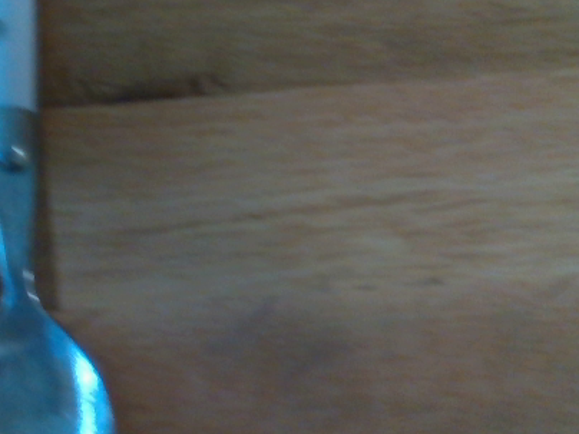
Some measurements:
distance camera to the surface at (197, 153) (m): 0.223
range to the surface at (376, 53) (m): 0.227
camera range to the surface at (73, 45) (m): 0.226
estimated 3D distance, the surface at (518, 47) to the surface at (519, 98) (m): 0.013
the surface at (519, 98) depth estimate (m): 0.226
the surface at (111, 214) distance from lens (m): 0.221
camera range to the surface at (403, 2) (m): 0.228
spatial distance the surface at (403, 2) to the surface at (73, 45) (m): 0.087
